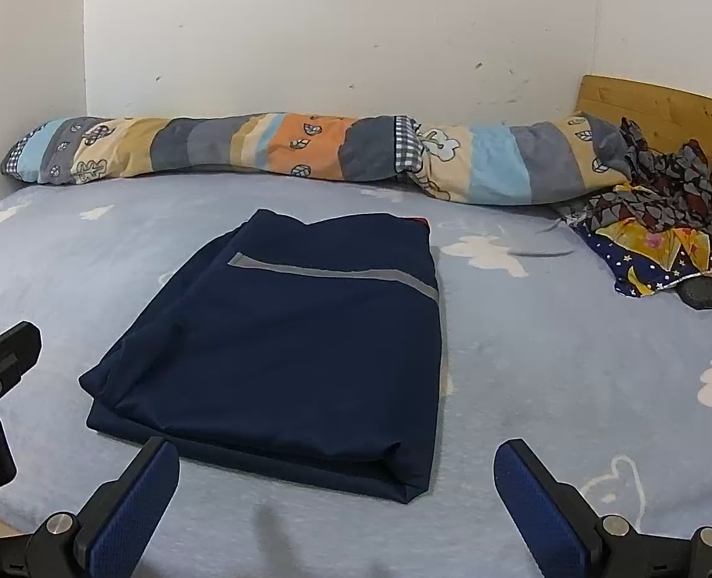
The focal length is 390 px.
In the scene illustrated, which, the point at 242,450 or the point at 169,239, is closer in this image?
the point at 242,450

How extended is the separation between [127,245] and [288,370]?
0.408m

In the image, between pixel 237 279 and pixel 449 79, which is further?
pixel 449 79

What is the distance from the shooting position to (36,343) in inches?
4.64

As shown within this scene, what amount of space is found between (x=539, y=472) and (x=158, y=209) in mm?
736

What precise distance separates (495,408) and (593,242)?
1.689 ft

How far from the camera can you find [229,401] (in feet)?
0.824

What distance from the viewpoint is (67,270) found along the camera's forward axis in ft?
1.485

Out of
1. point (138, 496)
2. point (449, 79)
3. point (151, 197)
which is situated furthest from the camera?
point (449, 79)

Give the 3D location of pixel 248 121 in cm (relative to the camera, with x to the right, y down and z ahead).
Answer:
(-25.3, -41.3, 86.7)

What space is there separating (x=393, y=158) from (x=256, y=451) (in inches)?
26.52

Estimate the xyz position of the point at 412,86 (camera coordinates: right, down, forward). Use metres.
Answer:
(0.201, -0.707, 1.228)

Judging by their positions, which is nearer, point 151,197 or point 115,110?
point 151,197

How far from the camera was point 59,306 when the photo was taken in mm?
379

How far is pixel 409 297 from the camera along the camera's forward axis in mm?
354

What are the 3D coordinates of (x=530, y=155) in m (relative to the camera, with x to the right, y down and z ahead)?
(0.377, -0.296, 0.755)

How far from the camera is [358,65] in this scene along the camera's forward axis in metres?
1.197

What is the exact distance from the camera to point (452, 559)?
206 mm

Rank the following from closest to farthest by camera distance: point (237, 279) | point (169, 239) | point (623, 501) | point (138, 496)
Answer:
point (138, 496), point (623, 501), point (237, 279), point (169, 239)

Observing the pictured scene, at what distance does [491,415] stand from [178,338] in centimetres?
26.5

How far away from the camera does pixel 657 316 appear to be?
446 millimetres

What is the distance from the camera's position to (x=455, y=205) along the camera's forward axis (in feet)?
2.555

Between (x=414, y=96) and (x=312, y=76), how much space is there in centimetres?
35.9
